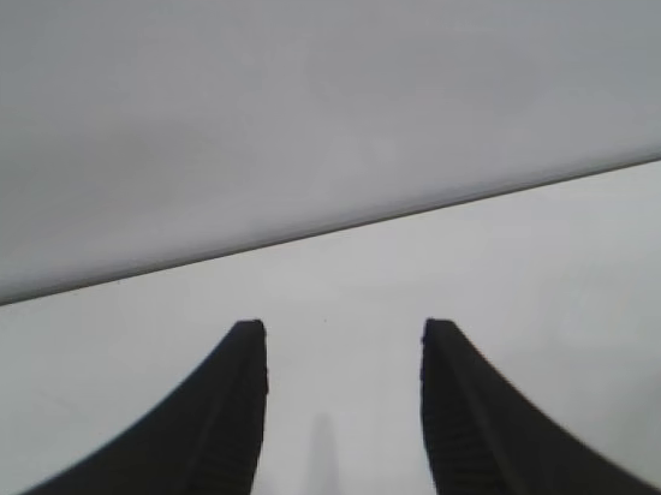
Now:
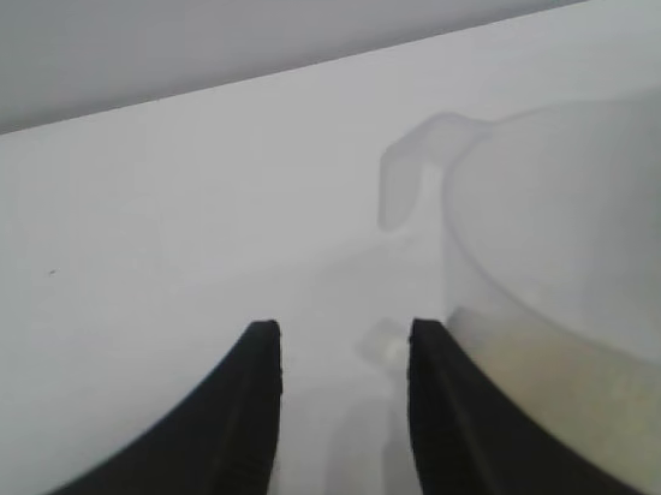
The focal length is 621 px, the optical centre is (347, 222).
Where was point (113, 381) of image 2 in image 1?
out of view
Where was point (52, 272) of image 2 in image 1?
out of view
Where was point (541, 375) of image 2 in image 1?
out of view
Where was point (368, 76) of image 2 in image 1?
[350, 277]
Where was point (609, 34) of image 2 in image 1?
[622, 249]
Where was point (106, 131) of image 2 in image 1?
[55, 337]
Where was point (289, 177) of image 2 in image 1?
hidden
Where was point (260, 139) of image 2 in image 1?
hidden
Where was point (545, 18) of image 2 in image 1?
[561, 197]
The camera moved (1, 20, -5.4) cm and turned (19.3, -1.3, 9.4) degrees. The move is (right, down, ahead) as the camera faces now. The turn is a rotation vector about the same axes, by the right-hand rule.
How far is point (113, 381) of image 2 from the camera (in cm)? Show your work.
Same point in image 1: out of view, so can't triangulate
Estimated depth ≈ 18.0 cm
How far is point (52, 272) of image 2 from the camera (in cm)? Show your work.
Same point in image 1: out of view, so can't triangulate
Estimated depth ≈ 21.8 cm
